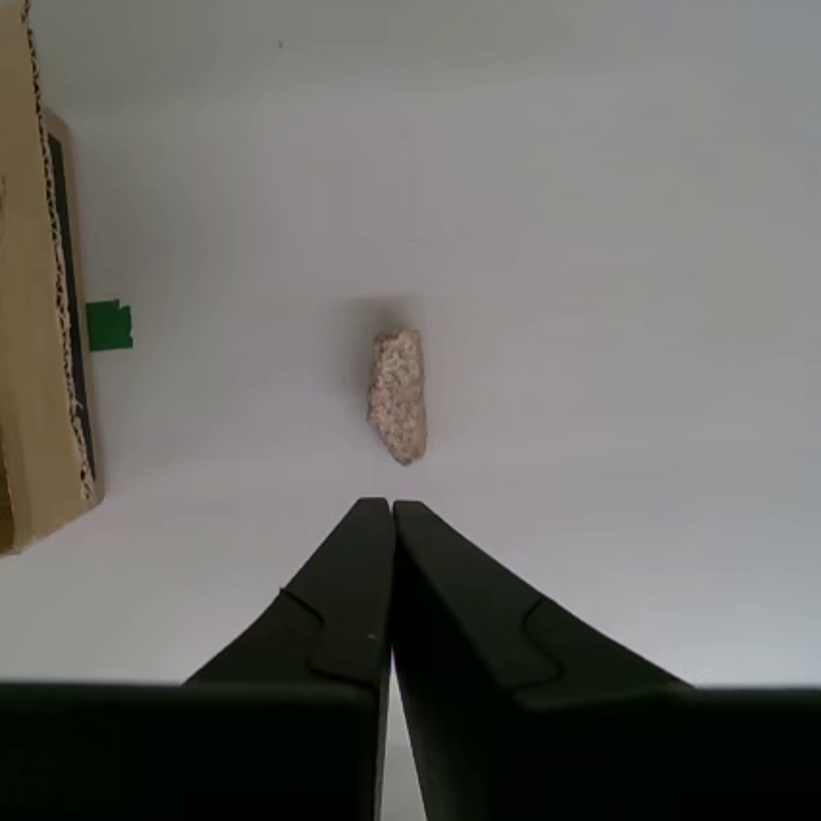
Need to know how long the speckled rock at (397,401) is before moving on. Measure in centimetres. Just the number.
6.5

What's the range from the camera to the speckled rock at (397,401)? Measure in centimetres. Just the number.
35.9

